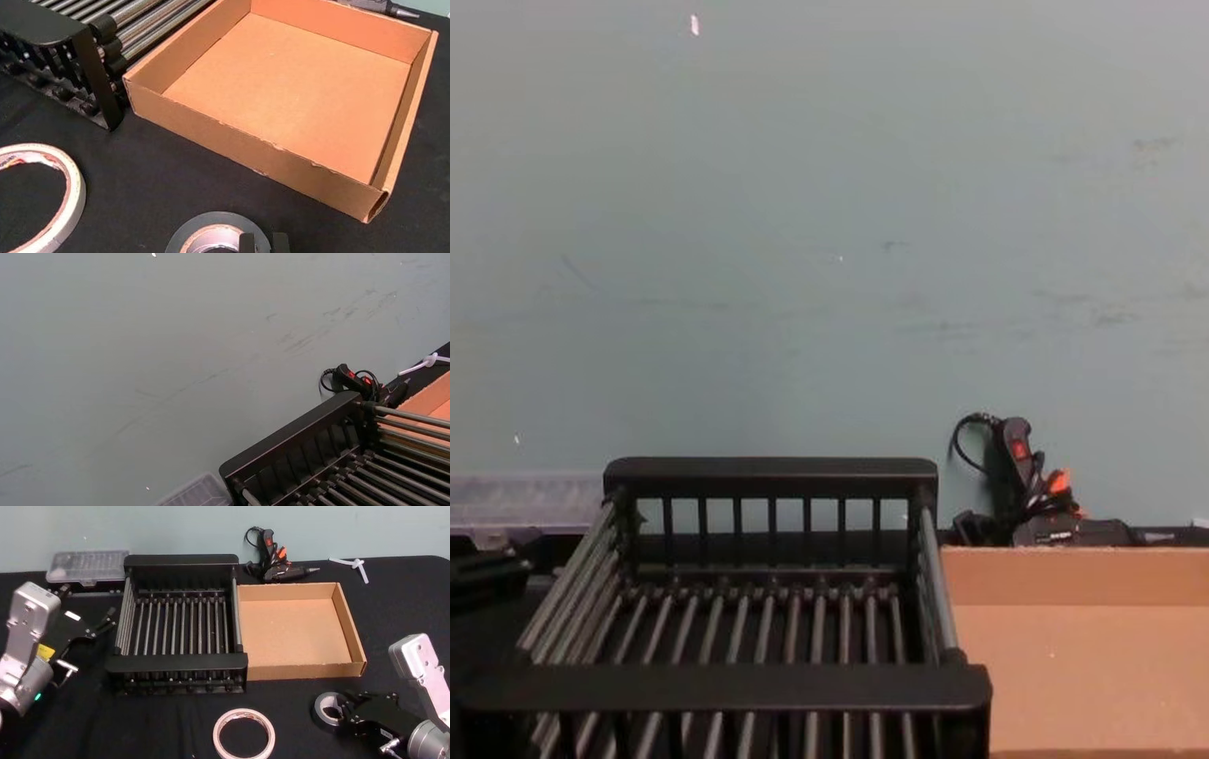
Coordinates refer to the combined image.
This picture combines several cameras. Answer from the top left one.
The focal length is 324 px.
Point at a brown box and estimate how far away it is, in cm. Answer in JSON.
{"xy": [234, 135], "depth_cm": 21.8}
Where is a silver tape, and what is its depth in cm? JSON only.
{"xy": [196, 250], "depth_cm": 19.4}
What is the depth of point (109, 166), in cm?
23.5
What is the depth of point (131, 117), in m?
0.266
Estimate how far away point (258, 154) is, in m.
0.220
